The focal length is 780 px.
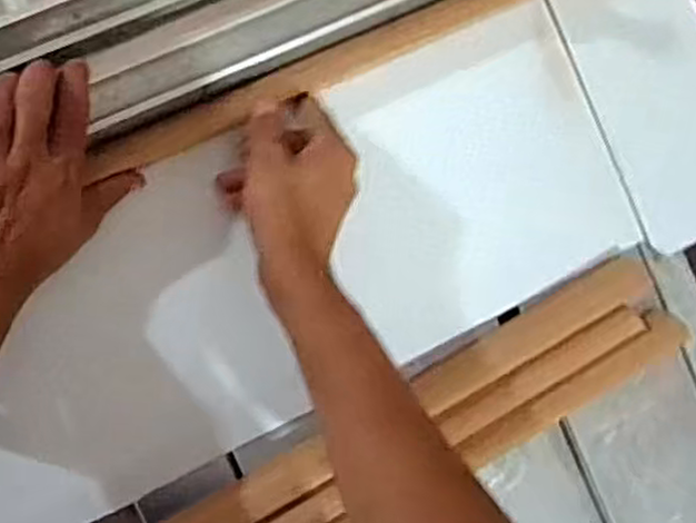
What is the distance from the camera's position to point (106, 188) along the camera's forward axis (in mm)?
501

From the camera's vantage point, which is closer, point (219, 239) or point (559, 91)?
point (219, 239)

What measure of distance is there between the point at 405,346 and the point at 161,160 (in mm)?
223

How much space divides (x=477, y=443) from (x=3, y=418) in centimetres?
33.3

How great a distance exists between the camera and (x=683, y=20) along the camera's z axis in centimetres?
66.4

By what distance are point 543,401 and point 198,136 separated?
0.316 meters

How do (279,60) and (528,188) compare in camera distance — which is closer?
(279,60)

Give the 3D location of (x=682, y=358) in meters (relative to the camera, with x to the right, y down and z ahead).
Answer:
(0.257, 0.078, 0.657)

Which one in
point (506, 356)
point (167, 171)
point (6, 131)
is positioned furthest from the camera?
point (506, 356)

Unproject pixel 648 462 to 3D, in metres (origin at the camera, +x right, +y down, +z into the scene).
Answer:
(0.232, 0.160, 0.651)

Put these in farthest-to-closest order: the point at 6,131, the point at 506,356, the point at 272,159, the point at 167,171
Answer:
the point at 506,356 > the point at 167,171 > the point at 272,159 > the point at 6,131

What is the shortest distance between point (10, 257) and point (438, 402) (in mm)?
310

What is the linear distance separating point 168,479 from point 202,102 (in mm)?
259

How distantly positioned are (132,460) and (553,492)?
323 millimetres

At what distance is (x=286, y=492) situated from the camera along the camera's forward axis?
1.753 feet

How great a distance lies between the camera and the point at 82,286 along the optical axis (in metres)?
0.511

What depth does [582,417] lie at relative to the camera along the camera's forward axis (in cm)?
63.1

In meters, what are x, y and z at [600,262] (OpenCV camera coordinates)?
(0.190, 0.002, 0.638)

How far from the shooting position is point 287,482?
53.7 centimetres

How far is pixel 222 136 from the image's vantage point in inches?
21.01

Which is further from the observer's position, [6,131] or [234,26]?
[234,26]

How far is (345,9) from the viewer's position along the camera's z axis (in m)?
0.533

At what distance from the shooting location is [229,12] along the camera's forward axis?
1.648ft
